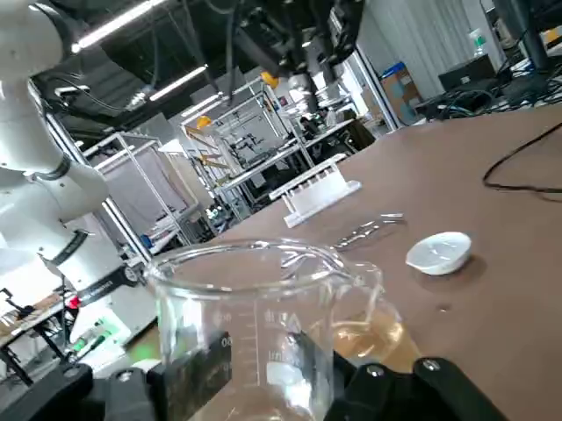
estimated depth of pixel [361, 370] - 11.3cm
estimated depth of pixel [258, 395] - 11.9cm
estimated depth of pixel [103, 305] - 71.1cm
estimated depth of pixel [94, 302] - 71.1cm
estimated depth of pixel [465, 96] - 98.5cm
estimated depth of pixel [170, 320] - 11.9cm
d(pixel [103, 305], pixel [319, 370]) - 71.9cm
